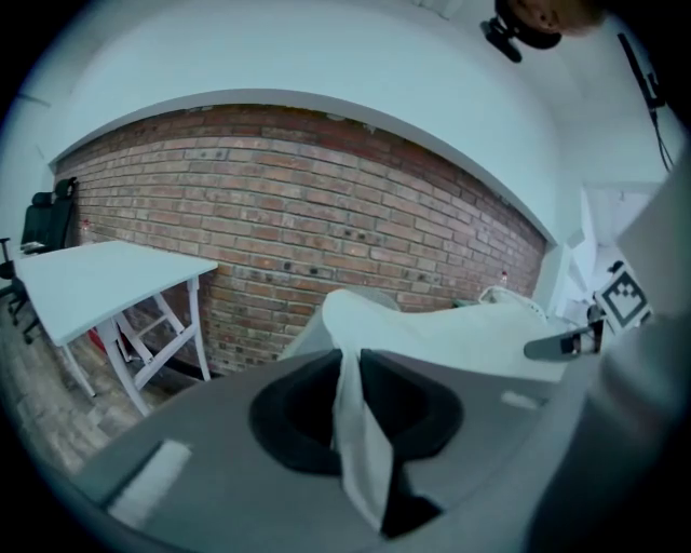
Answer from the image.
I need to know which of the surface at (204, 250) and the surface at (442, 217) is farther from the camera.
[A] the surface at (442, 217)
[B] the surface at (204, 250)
[A] the surface at (442, 217)
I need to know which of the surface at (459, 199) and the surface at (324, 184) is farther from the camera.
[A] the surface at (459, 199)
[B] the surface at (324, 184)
[A] the surface at (459, 199)
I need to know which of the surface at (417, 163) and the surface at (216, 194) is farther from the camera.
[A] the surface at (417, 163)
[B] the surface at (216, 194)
[A] the surface at (417, 163)
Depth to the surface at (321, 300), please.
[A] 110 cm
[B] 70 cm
[B] 70 cm
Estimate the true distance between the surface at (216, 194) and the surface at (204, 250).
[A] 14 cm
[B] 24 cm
[B] 24 cm
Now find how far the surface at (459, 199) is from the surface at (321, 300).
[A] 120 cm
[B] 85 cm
[B] 85 cm
